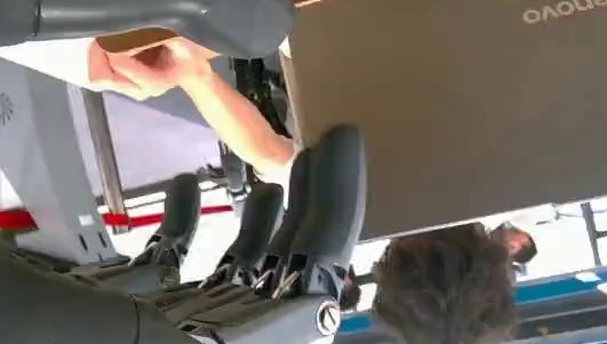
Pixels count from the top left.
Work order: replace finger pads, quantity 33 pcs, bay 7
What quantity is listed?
The listed quantity is 33 pcs.
Work out how far the laptop lid at column 516, row 69 is from the camera's viewpoint. [mm]
304
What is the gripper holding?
Nothing is clearly in its grasp, though its dark fingers are next to a laptop lid.
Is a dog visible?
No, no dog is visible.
Depth of the spot at column 528, row 45 from the viewer, in mm?
307
The laptop lid at column 516, row 69 to the spot at column 342, row 100, how far, in mm?
106
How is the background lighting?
Very bright and overexposed.
